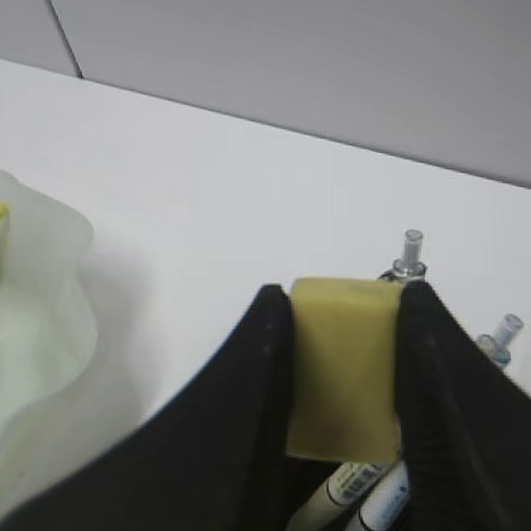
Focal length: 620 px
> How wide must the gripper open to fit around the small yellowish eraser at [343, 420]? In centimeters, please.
Best guess: 1.7 cm.
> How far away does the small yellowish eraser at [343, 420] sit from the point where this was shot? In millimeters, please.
It's 107 mm away.
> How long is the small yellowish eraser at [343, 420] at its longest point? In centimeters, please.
3.1 cm.
